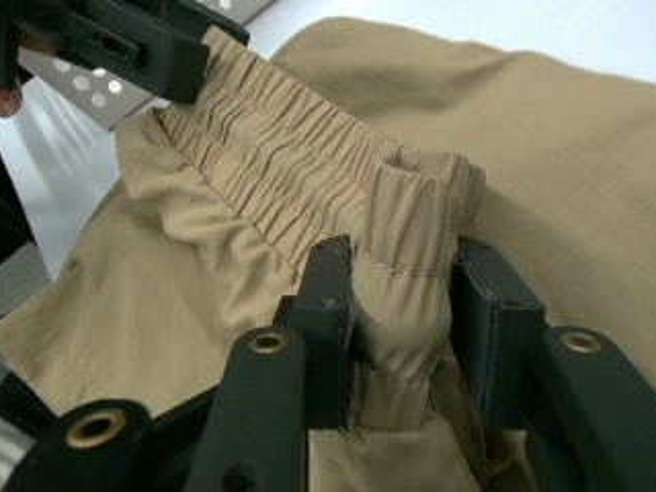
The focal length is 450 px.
> Estimate depth: the surface at <529, 158>.
1) 160 mm
2) 85 mm
1)
> I want to know how far the surface at <333, 251> is from the camera.
1) 94 mm
2) 420 mm
3) 199 mm
4) 887 mm
1)
> What's the camera's distance to the surface at <31, 132>?
1) 605 mm
2) 405 mm
2)
> Which of the surface at <9, 136> or the surface at <538, 456> is the shorter distance from the camera?
1) the surface at <9, 136>
2) the surface at <538, 456>
2)
> From the camera, how far is the surface at <359, 468>?
1) 83 mm
2) 129 mm
1)
> Depth to the surface at <46, 136>, please.
1) 391 mm
2) 193 mm
1)
> What's the 3D distance the surface at <529, 158> to the surface at <333, 251>?
1) 229 mm
2) 104 mm
2)
